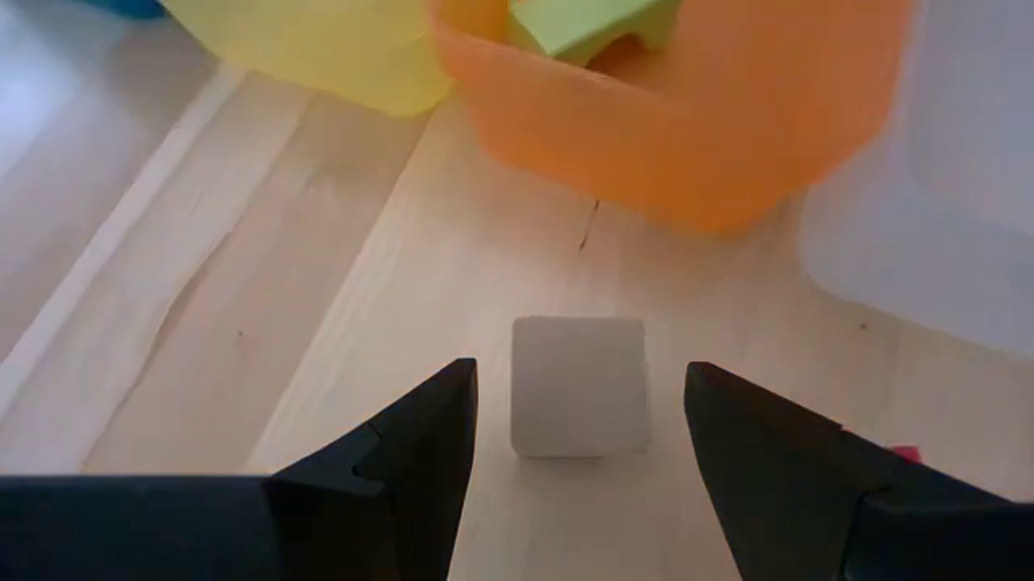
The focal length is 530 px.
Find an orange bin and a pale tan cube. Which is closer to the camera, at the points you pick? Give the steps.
Orange bin: pixel (727, 154), depth ≈ 13.8 cm
Pale tan cube: pixel (577, 383), depth ≈ 11.4 cm
Comparison: 11.4 < 13.8
Closer: pale tan cube
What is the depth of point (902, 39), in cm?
14.0
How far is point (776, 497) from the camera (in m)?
0.074
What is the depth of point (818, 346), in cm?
17.9
